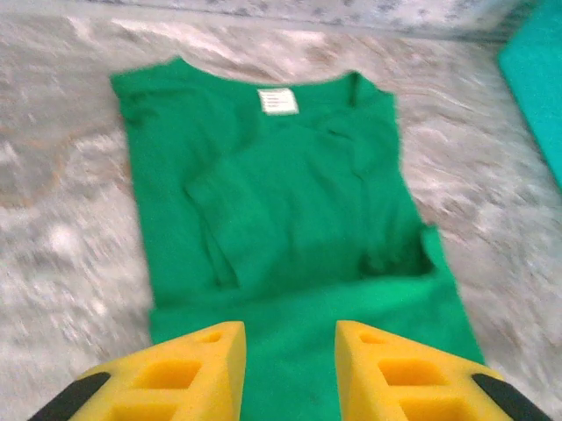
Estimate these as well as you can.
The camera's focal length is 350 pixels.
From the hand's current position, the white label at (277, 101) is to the left.
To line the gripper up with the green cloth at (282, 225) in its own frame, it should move 0.2 inches left and 1.9 inches down.
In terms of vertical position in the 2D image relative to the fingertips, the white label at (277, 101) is further up.
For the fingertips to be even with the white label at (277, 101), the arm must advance 9.5 inches.
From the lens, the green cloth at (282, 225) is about 10.1 inches away.
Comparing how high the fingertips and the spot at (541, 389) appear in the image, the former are higher.
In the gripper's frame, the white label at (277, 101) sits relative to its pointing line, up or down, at 1.1 inches up.
